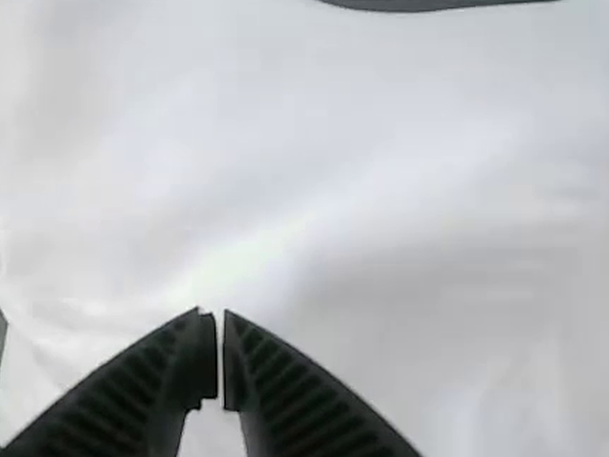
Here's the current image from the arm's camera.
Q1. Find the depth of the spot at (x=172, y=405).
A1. 10.6 centimetres

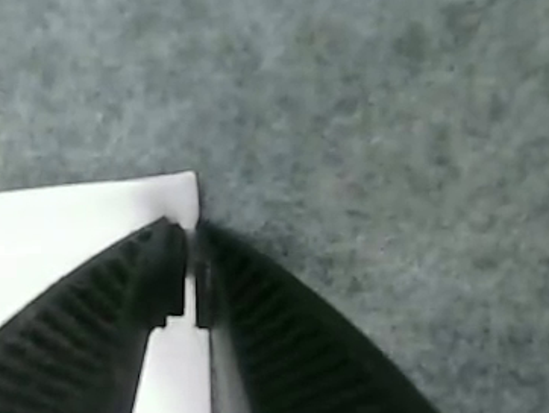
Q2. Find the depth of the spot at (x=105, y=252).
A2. 11.1 centimetres

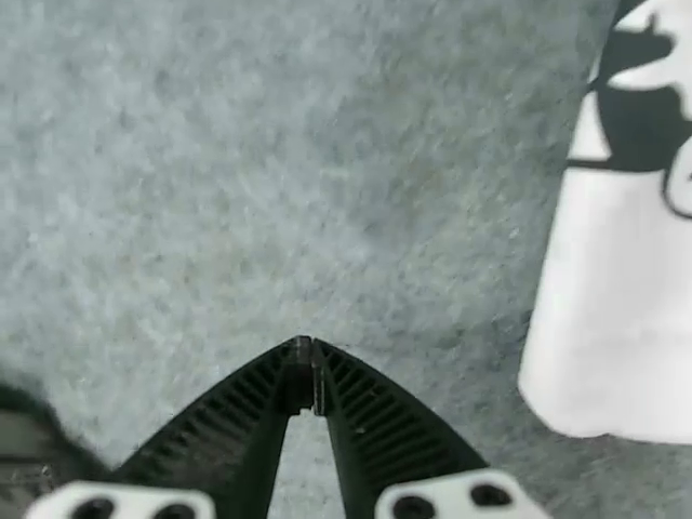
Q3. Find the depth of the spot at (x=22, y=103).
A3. 13.9 centimetres

